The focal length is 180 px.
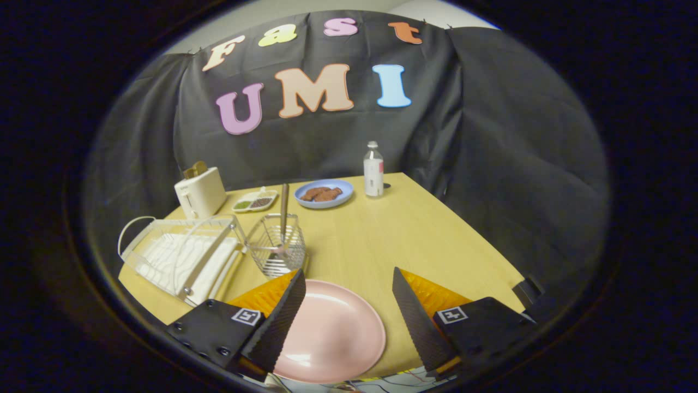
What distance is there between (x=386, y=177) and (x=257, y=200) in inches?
20.90

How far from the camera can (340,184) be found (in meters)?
0.657

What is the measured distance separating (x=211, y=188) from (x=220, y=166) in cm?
37.8

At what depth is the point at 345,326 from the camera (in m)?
0.209

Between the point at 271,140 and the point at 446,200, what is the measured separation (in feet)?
3.510

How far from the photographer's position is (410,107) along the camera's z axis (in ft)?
2.409

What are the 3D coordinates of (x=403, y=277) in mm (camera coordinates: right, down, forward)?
(39, 65, 123)

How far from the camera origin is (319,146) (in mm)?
812

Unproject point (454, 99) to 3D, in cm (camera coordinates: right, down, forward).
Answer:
(54.5, -63.8, 67.9)

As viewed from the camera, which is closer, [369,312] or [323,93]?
[369,312]

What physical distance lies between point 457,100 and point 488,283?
0.980 metres

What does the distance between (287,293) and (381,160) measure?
0.505 m

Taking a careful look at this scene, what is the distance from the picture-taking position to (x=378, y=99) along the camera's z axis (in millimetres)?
714

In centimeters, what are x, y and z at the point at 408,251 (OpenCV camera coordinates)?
(12.0, 11.7, 35.8)

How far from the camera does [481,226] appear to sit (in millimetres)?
758

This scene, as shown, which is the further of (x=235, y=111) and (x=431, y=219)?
(x=235, y=111)

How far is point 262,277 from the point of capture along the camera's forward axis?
0.308 meters

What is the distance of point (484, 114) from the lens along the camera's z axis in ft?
1.931

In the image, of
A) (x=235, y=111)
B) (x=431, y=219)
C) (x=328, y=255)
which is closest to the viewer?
(x=328, y=255)

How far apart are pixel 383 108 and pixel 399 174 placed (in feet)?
1.259

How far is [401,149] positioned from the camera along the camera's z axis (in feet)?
2.674

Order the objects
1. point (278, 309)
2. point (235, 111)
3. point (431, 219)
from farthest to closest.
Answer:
point (235, 111) > point (431, 219) > point (278, 309)

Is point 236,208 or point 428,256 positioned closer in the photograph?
point 428,256
